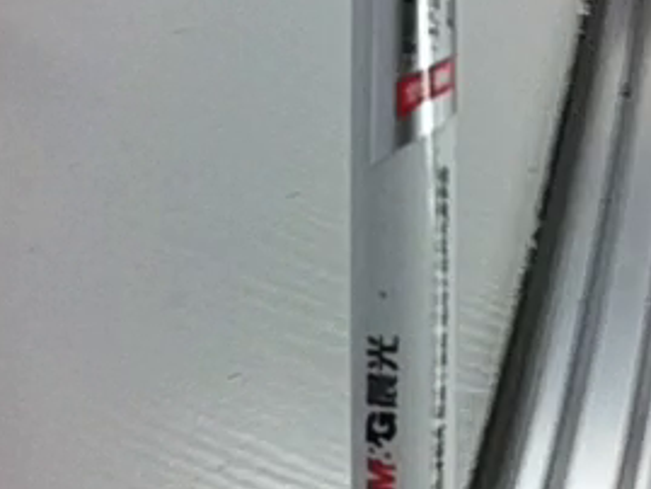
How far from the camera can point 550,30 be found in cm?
33.9

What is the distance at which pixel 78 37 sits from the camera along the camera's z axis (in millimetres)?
263

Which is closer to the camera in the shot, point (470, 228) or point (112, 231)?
point (112, 231)

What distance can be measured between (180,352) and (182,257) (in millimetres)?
30

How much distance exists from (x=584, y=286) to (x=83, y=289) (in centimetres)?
17.4

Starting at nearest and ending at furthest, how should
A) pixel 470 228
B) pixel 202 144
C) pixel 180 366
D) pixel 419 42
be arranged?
pixel 419 42 → pixel 180 366 → pixel 202 144 → pixel 470 228

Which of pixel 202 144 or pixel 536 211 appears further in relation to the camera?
pixel 536 211

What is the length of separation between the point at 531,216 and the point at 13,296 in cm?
18.7

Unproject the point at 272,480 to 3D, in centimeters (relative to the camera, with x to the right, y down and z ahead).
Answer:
(-1.7, 7.1, 24.2)

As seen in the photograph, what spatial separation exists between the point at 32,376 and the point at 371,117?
0.599ft

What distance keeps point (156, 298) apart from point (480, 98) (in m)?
0.15

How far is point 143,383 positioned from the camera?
0.780 ft

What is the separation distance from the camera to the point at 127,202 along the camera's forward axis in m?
0.25

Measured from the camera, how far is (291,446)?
24.7cm

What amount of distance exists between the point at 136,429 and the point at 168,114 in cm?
10.1

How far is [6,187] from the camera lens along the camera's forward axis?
240 millimetres

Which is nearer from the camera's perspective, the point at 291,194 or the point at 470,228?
the point at 291,194

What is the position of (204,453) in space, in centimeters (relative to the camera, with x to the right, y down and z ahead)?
(-3.6, 6.2, 23.8)

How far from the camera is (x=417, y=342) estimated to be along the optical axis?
0.08 meters

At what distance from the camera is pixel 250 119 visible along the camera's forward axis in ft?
0.91

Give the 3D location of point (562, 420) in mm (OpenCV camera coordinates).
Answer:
(81, 61, 272)

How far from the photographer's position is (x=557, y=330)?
0.28 metres

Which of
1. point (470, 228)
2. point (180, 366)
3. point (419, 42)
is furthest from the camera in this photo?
point (470, 228)
